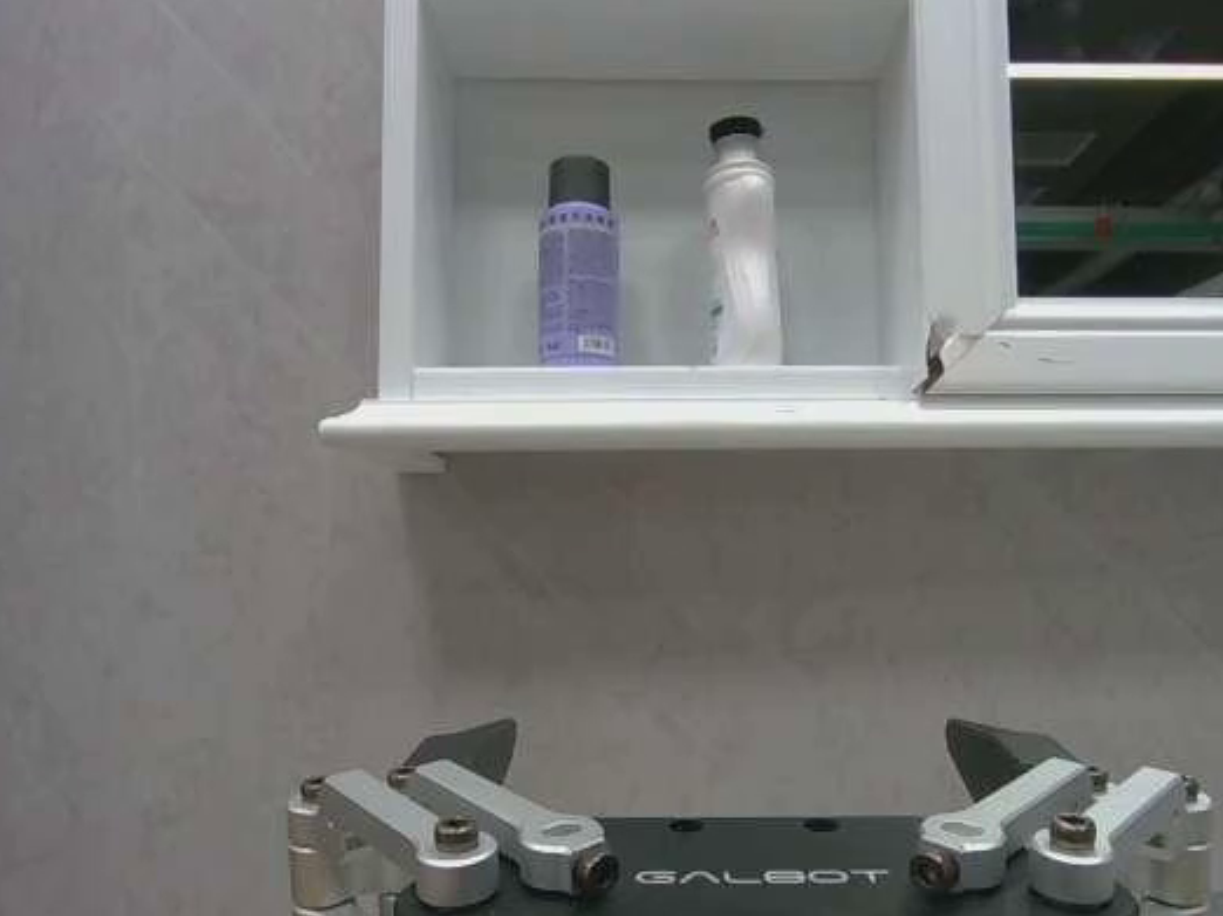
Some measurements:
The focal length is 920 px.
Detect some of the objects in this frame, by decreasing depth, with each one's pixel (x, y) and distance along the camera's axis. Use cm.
- white tube: [746, 317], 49.6 cm
- purple bottle: [577, 233], 49.1 cm

